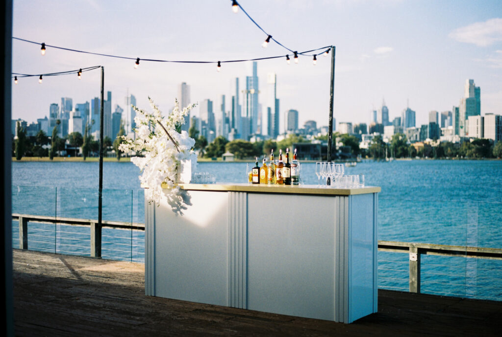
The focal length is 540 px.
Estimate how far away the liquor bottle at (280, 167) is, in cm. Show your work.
Edges: (280, 149), (279, 184)
Real size ≈ 29.5 cm
Size in the image = √((280 - 279)² + (184 - 149)²) = 35 px
Distance = focal length · real size / size in the image = 540 · 29.5 / 35 = 455.1 cm
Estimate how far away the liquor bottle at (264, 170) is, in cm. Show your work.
Edges: (263, 157), (263, 184)
Real size ≈ 22.8 cm
Size in the image = 184 - 157 = 27 px
Distance = focal length · real size / size in the image = 540 · 22.8 / 27 = 456.0 cm
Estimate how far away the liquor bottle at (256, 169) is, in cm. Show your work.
Edges: (256, 157), (255, 183)
Real size ≈ 22.6 cm
Size in the image = √((256 - 255)² + (183 - 157)²) = 26 px
Distance = focal length · real size / size in the image = 540 · 22.6 / 26 = 469.4 cm
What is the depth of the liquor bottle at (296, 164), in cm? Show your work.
Edges: (295, 148), (295, 185)
Real size ≈ 30.4 cm
Size in the image = 185 - 148 = 37 px
Distance = focal length · real size / size in the image = 540 · 30.4 / 37 = 443.7 cm
